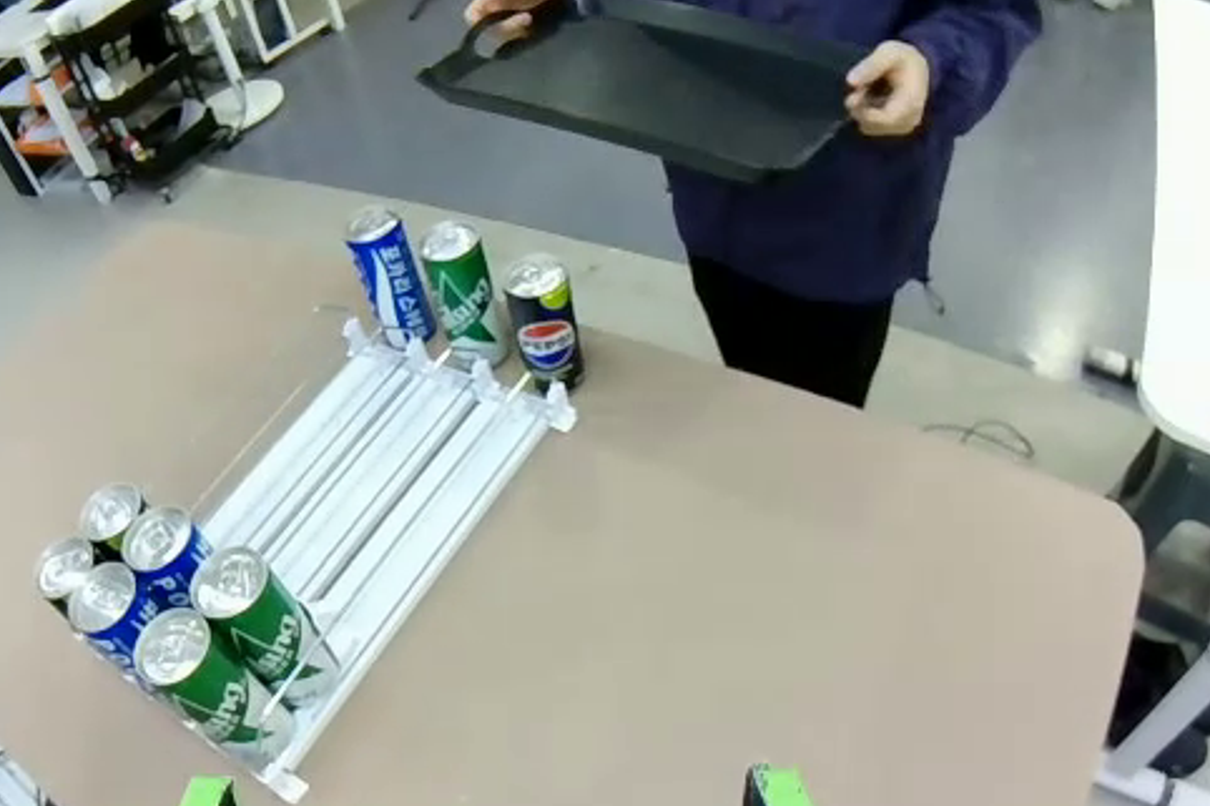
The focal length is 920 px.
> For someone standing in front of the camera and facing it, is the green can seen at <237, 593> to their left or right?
Right
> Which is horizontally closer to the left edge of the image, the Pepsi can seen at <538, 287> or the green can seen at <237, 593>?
The green can
